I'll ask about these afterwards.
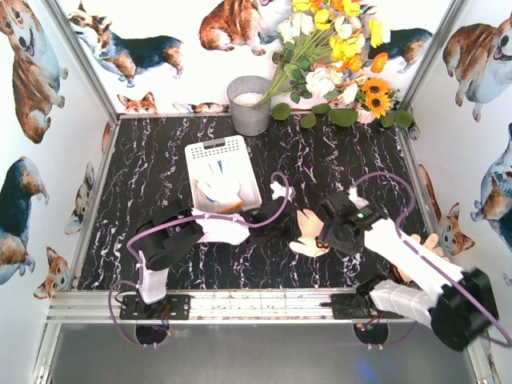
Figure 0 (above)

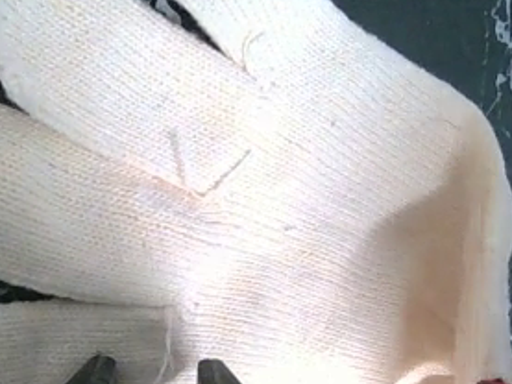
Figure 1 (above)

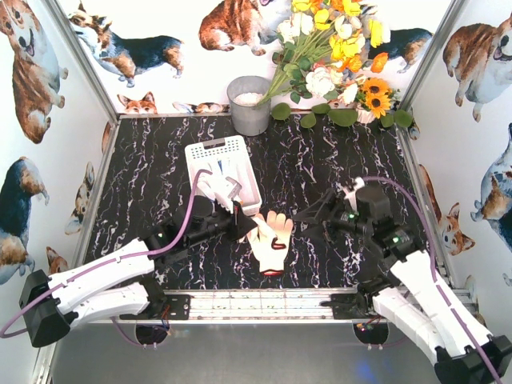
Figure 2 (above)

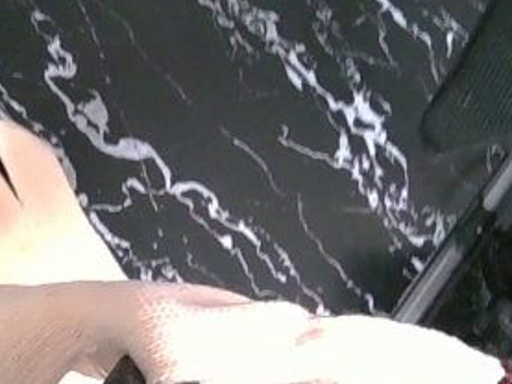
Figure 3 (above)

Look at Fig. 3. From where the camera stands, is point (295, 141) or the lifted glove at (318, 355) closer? The lifted glove at (318, 355).
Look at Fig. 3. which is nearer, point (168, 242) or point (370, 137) Point (168, 242).
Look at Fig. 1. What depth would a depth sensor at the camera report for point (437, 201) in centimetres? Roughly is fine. Approx. 19 cm.
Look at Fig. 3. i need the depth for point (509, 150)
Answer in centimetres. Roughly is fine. Approx. 55 cm.
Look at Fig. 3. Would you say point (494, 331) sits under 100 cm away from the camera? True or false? True.
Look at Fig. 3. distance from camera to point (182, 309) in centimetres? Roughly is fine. Approx. 13 cm.
